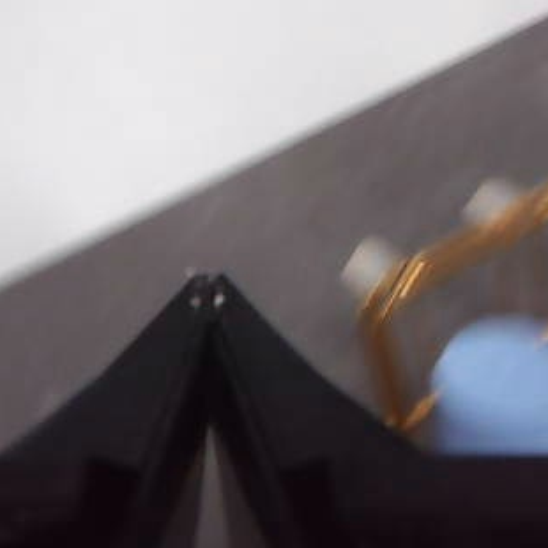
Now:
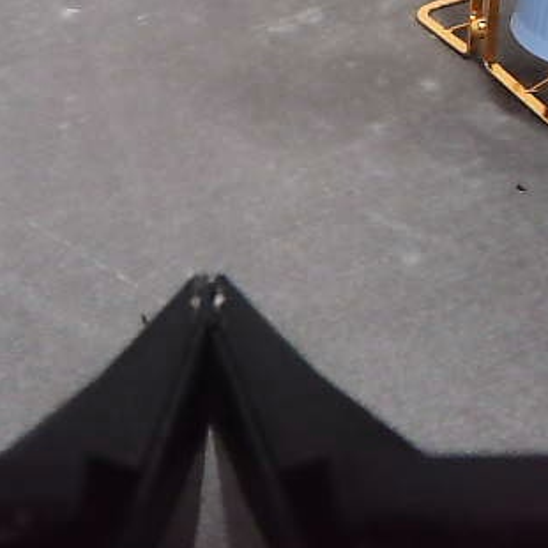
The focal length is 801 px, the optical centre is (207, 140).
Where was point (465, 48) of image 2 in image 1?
hidden
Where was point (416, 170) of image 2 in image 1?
out of view
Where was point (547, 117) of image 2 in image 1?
out of view
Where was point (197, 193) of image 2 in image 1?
out of view
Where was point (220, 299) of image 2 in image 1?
on the gripper
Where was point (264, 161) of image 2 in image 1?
out of view
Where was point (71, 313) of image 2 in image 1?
out of view
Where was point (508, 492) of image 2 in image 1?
on the gripper
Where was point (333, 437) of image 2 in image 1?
on the gripper
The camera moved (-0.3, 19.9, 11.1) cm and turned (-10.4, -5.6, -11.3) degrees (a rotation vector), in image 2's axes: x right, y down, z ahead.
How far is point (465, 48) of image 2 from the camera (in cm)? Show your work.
Same point in image 1: hidden, so can't triangulate
Estimated depth ≈ 38.3 cm
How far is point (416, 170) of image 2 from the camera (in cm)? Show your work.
Same point in image 1: out of view, so can't triangulate
Estimated depth ≈ 32.3 cm
